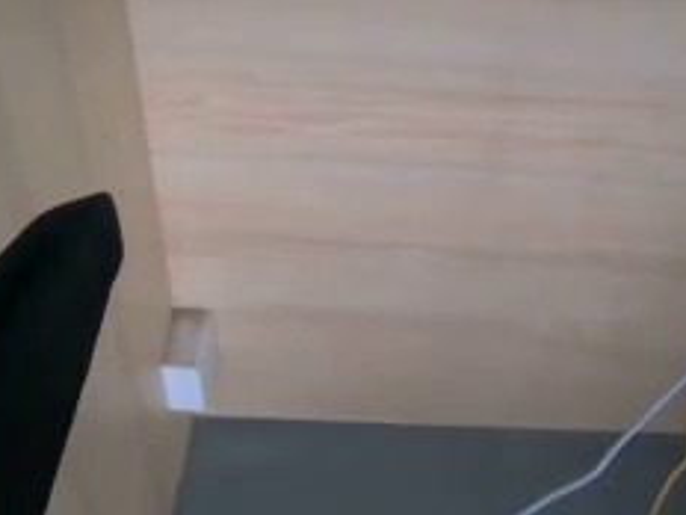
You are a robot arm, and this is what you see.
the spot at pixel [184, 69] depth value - 927 millimetres
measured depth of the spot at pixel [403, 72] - 918 millimetres
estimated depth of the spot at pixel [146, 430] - 1065 millimetres
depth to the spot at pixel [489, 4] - 862 millimetres
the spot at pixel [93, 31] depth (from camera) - 784 millimetres
